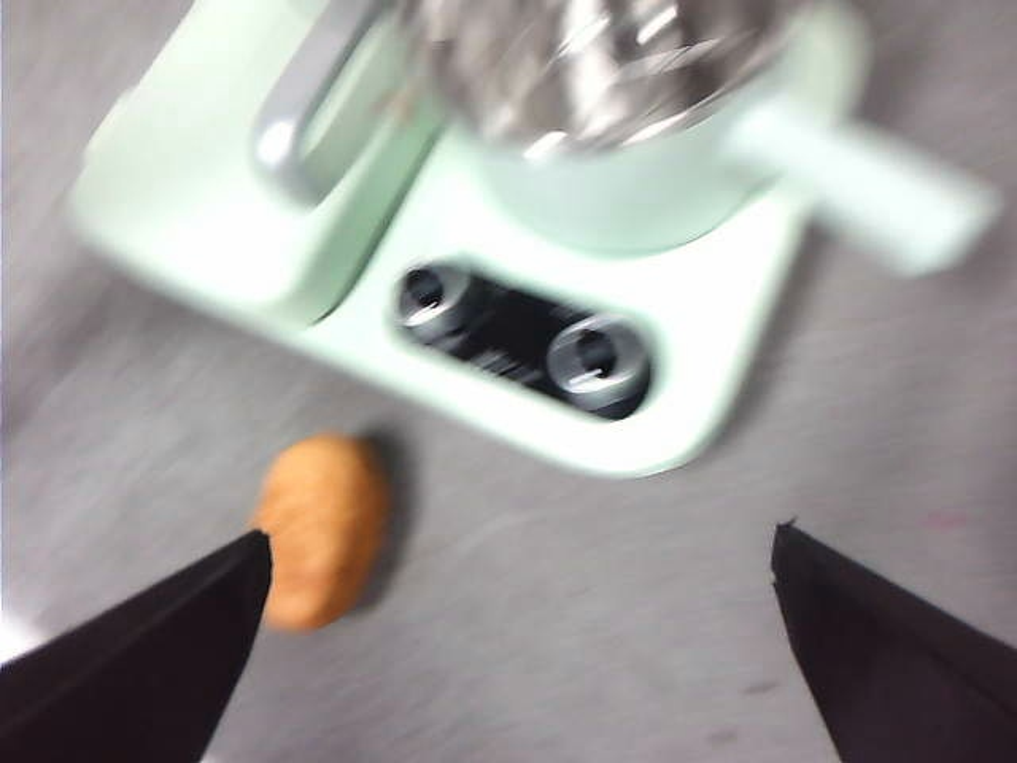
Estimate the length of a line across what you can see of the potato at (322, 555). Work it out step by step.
True size ≈ 8.9 cm
Edges: (322, 434), (322, 627)
Apparent size = 627 - 434 = 193 px
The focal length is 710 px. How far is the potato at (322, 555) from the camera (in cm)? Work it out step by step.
Depth = focal length · true size / apparent size = 710 · 8.9 / 193 = 32.7 cm
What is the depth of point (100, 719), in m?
0.081
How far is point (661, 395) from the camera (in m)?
0.300
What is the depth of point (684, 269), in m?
0.318
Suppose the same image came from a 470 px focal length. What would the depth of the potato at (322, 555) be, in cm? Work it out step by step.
Depth = focal length · true size / apparent size = 470 · 8.9 / 193 = 21.7 cm
